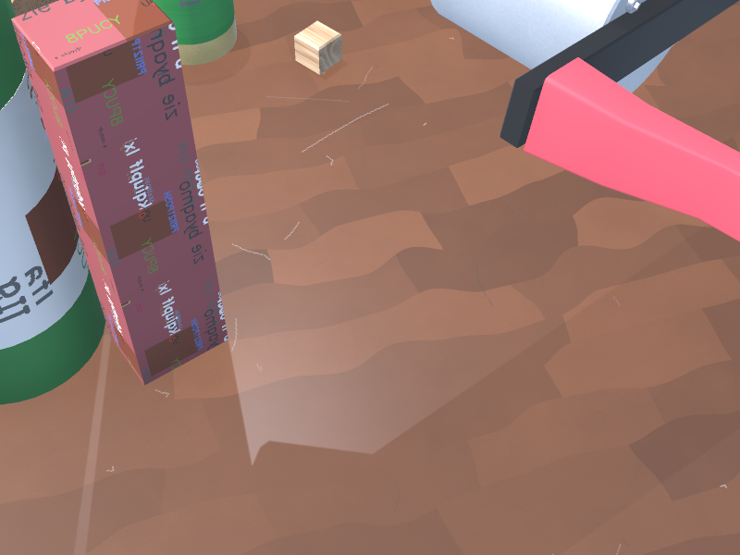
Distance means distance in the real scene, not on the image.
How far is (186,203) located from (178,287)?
47mm

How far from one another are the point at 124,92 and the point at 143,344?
0.137m

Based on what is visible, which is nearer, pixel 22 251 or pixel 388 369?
pixel 22 251

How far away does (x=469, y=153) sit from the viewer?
590mm

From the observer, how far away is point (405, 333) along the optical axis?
511mm

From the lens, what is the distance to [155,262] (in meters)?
0.441

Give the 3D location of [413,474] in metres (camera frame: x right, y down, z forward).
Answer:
(0.019, 0.085, 0.464)

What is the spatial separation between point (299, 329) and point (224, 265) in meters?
0.056

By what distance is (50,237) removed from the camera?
17.22 inches

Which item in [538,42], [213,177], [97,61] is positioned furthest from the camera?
[213,177]

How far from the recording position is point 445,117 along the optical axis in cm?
60.8

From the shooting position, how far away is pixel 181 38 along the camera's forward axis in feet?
2.040

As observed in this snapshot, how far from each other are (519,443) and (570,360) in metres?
0.053

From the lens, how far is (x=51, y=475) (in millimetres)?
463

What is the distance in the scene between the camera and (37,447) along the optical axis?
1.548 ft

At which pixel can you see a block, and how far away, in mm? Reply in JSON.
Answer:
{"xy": [318, 47], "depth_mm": 616}

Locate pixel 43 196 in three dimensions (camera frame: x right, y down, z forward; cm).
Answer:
(-12.9, -3.2, 42.4)

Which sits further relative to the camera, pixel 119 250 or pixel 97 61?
pixel 119 250
